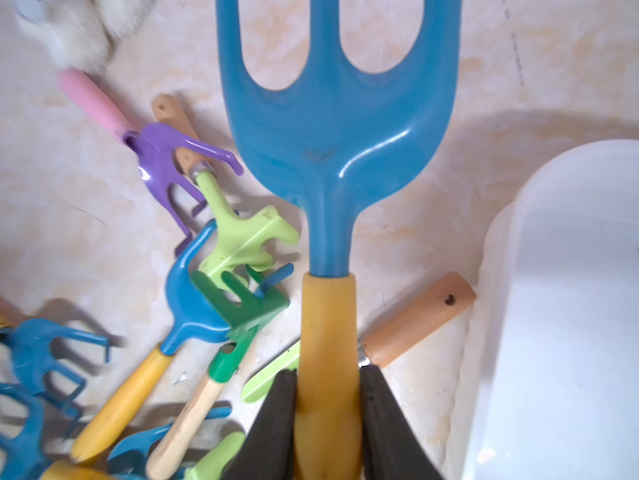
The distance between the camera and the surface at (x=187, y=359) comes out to 23.2 centimeters.
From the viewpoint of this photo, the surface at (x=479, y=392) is 12.7 centimeters away.
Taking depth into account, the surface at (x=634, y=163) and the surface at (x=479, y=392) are 13.2 centimeters apart.
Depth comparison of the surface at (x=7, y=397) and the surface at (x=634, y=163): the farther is the surface at (x=7, y=397).
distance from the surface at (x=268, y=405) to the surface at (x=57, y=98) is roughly 38.7 centimeters
